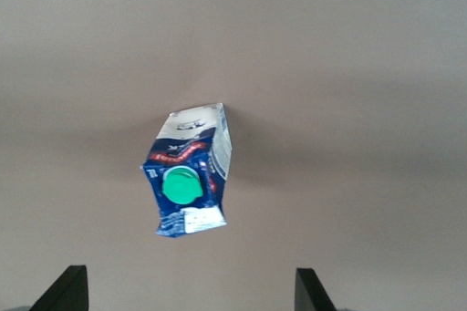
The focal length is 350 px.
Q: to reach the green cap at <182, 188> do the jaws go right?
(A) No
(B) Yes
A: A
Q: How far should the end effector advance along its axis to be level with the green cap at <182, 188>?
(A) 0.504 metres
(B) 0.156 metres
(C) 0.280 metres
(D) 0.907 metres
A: B
